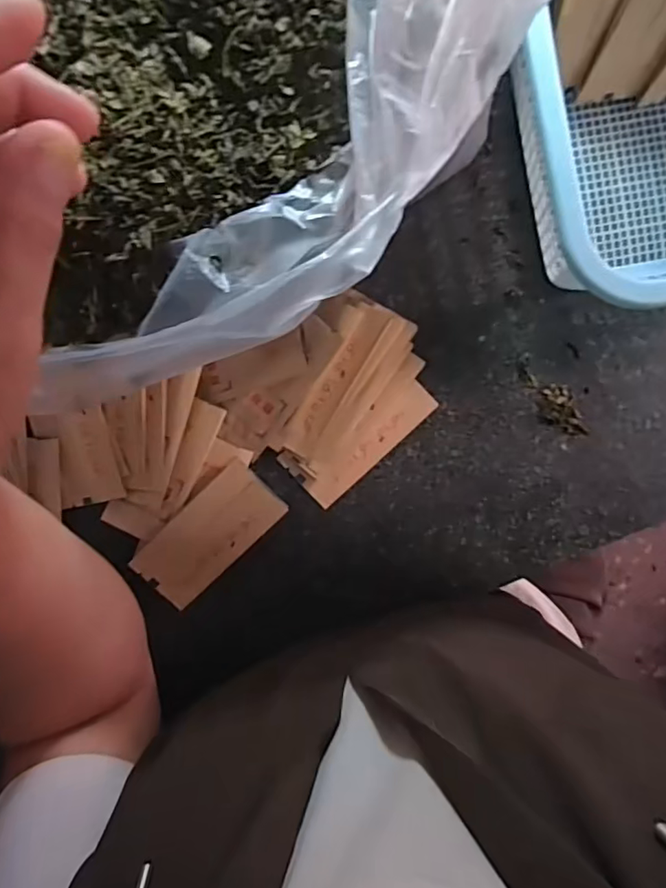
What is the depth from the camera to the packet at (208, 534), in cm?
38.7
